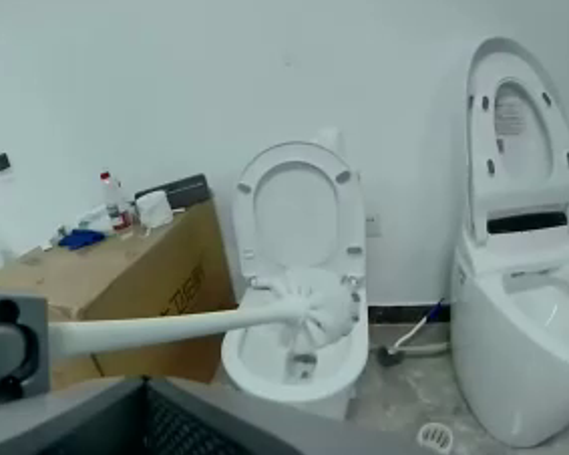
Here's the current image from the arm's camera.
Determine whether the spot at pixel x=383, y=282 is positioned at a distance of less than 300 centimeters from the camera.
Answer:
Yes
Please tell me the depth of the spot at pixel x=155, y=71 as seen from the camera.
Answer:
Approximately 104.4 centimeters
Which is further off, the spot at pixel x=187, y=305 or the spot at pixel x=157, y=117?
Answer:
The spot at pixel x=157, y=117
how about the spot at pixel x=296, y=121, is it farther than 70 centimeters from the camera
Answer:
Yes
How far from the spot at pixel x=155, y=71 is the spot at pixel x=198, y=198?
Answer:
Approximately 54.2 centimeters
